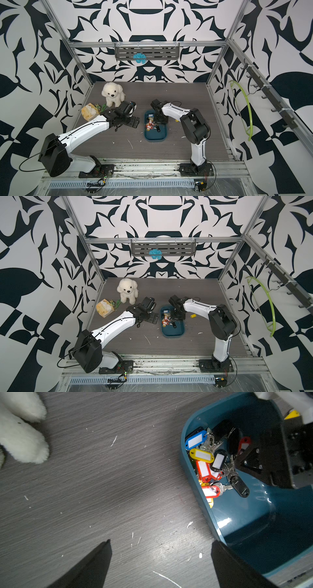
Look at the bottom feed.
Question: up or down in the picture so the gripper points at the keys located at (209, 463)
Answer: Up, as the camera sees it.

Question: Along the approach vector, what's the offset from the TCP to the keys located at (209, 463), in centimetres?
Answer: The keys located at (209, 463): 14.6 cm.

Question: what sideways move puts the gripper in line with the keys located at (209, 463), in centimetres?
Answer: 9.9 cm to the right, roughly.

